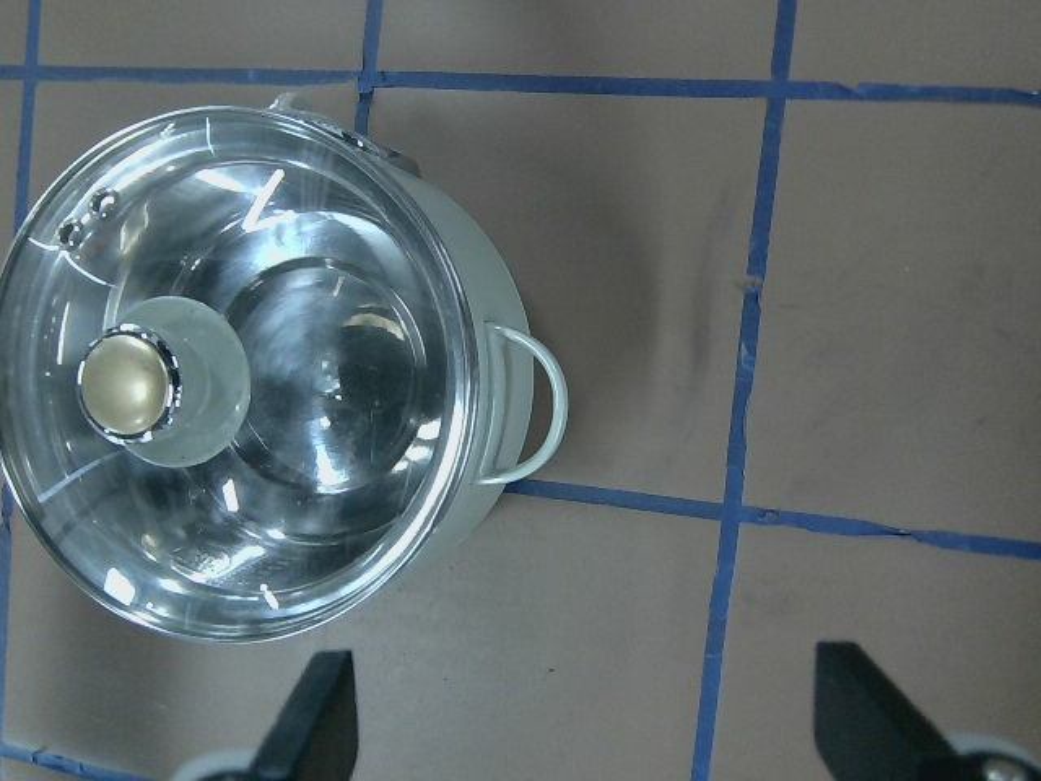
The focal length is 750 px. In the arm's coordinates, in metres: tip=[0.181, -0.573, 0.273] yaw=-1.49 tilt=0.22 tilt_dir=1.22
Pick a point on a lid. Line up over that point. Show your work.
Lid: pixel (311, 423)
Where the gripper would land: (645, 489)
Offset right in the picture ≈ -0.186 m
Offset up in the picture ≈ 0.042 m
Picture right, in the arm's axes = (cos(yaw), sin(yaw)) = (cos(-1.49), sin(-1.49)) = (0.081, -0.997)
Picture up, in the arm's axes = (-sin(yaw), cos(yaw)) = (0.997, 0.081)
Move = offset right × picture right + offset up × picture up = -0.186 × (0.081, -0.997) + 0.042 × (0.997, 0.081) = (0.027, 0.189) m
Goal = tip + move = (0.181, -0.573) + (0.027, 0.189) = (0.208, -0.384) m
Distance to move = √(0.027² + 0.189²) = 0.191 m
Lined up before the move (within 0.02 m)? 0.191 ≥ 0.02, so no
